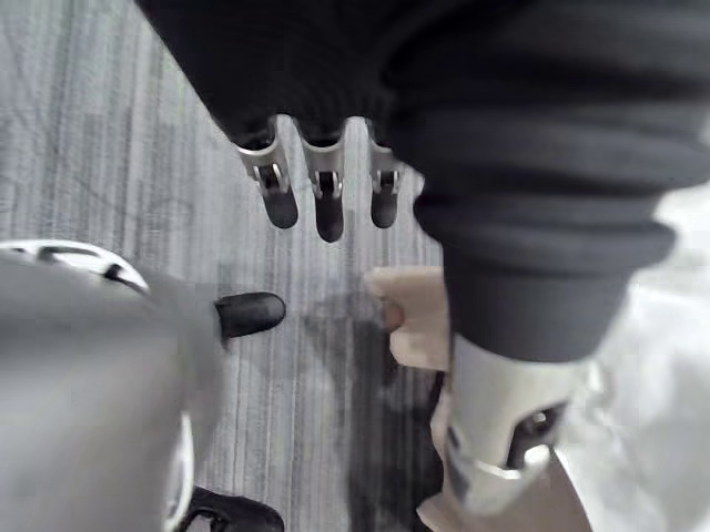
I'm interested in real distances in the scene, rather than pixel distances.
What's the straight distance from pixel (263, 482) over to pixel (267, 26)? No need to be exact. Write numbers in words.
sixty-seven centimetres
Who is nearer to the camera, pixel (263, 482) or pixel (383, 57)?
pixel (383, 57)
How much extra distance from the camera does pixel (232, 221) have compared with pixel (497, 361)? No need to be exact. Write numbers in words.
fifty-one centimetres
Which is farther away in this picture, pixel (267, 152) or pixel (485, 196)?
pixel (267, 152)
